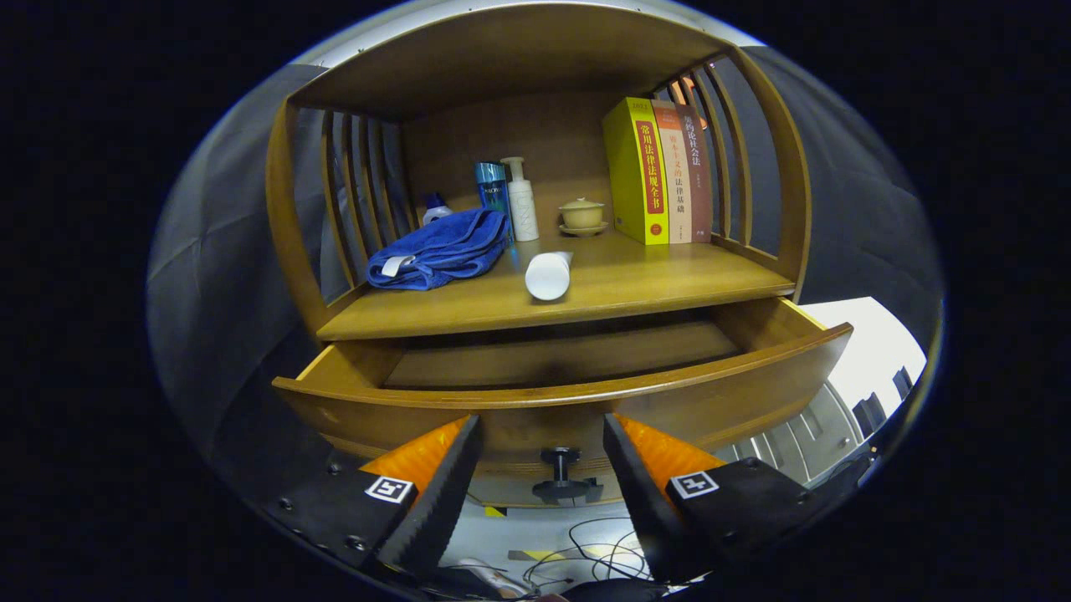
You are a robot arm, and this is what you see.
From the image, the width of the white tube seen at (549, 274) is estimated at 38 millimeters.
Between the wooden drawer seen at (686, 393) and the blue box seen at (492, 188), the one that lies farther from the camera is the blue box.
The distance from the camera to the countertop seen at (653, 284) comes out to 249 millimeters.
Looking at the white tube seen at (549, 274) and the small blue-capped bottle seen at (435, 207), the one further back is the small blue-capped bottle.
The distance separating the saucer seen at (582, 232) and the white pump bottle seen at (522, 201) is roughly 139 millimeters.
